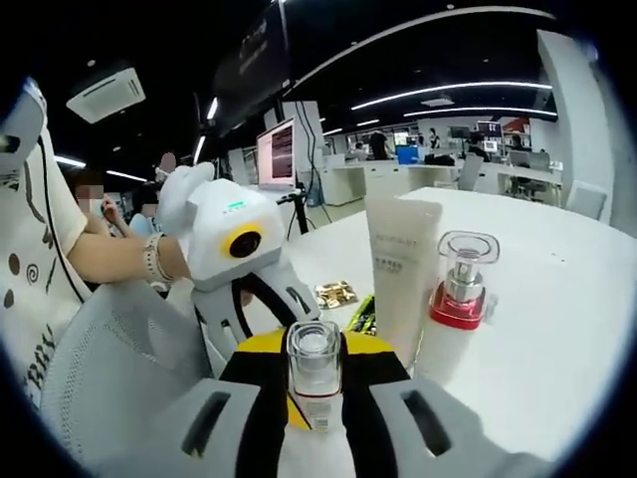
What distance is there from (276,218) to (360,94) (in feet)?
17.36

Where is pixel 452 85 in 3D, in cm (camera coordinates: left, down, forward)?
(-288.2, -325.2, 280.9)

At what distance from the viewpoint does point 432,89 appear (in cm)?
313.9

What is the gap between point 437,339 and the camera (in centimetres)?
11.2

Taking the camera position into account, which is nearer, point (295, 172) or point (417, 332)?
point (417, 332)

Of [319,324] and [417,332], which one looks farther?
[417,332]

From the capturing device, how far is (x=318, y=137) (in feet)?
14.02

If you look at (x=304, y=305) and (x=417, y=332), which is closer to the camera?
(x=417, y=332)

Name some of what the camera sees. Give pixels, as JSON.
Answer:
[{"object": "round white tabletop", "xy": [557, 299]}]

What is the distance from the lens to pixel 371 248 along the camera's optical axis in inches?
6.03

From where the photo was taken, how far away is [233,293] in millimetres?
151

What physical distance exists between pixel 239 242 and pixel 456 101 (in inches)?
230.37

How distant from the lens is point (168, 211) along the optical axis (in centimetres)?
11.1

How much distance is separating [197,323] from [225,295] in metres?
0.26

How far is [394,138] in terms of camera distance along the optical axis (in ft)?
15.54

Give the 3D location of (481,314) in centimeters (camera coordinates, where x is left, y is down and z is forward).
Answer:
(-10.0, 4.5, 9.2)

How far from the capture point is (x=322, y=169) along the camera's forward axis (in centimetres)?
371.8

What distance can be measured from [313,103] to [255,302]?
4924 millimetres
